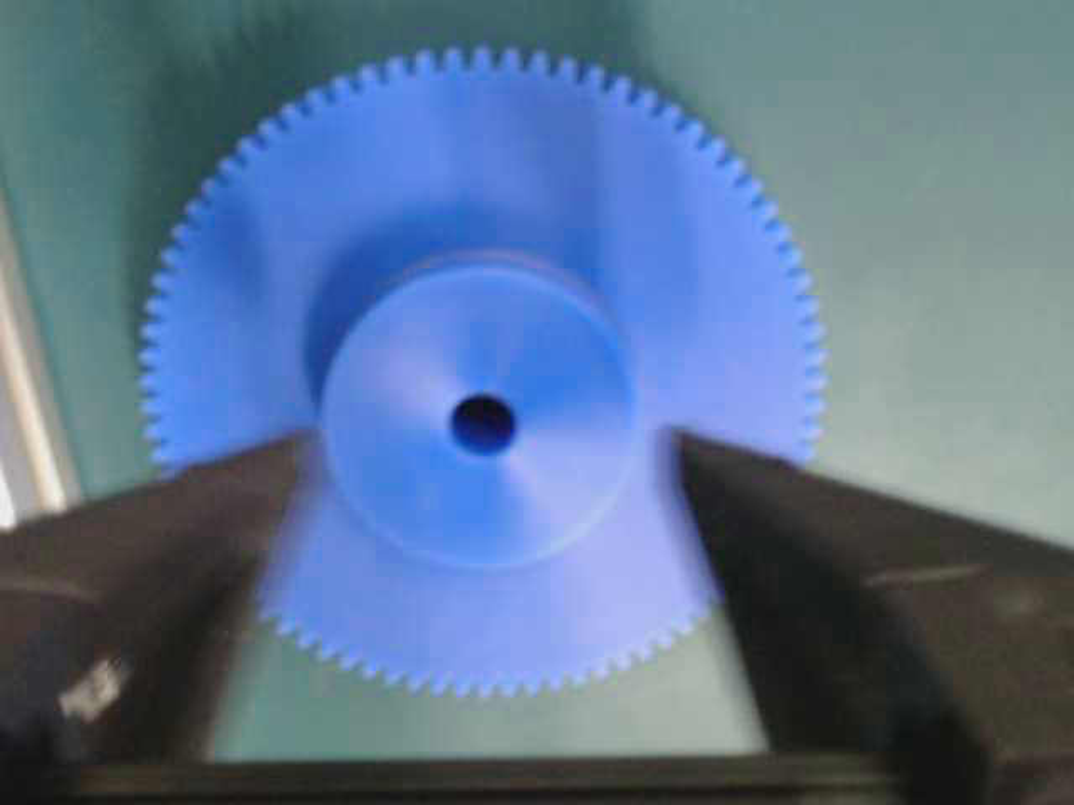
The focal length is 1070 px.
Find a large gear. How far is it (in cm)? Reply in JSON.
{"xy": [554, 218], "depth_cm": 18.7}
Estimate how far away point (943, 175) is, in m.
0.198
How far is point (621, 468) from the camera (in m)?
0.193
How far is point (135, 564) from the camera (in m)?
0.111
